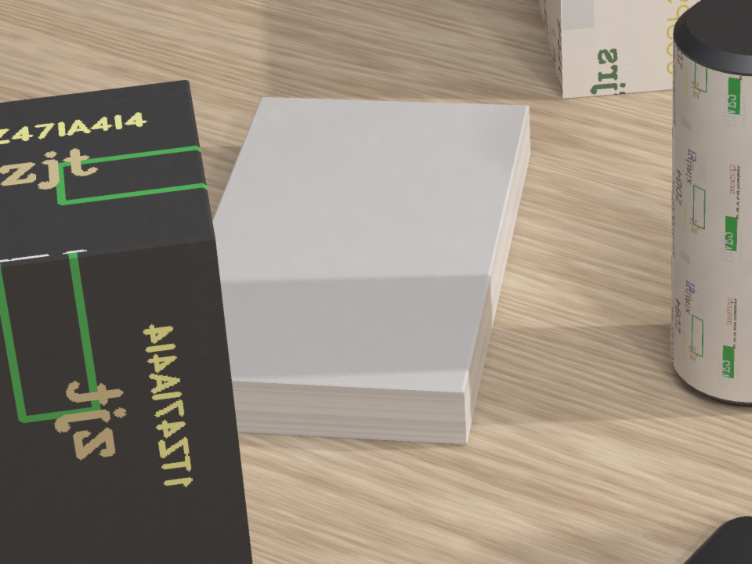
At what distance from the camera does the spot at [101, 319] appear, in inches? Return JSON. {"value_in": 21.5}
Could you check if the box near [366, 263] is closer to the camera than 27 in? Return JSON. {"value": false}
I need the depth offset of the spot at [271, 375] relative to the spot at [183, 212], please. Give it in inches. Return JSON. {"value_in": 11.6}
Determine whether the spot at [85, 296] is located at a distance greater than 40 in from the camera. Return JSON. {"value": false}
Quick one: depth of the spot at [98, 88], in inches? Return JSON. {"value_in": 41.5}
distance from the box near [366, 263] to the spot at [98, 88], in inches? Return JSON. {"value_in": 8.3}
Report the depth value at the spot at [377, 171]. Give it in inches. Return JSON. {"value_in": 37.1}
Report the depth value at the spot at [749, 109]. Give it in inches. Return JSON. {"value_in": 30.7}
